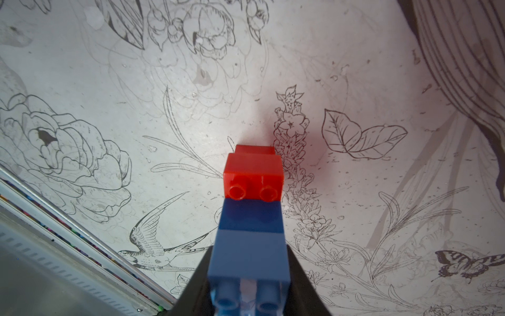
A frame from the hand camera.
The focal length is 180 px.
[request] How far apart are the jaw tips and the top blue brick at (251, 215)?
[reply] about 23 millimeters
